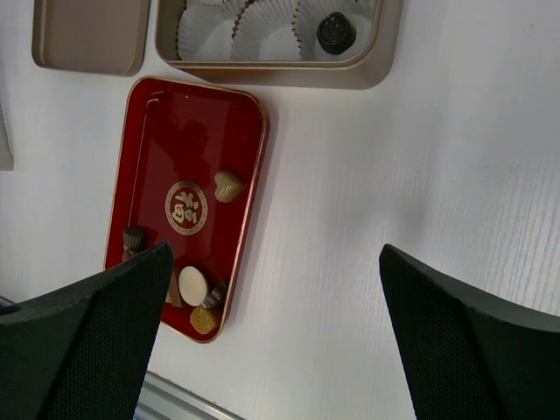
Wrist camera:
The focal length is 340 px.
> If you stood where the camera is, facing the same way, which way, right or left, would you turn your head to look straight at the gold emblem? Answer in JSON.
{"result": "left"}
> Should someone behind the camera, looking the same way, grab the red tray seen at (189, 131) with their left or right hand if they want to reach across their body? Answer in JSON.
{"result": "right"}
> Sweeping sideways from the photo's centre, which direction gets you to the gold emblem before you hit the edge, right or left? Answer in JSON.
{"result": "left"}
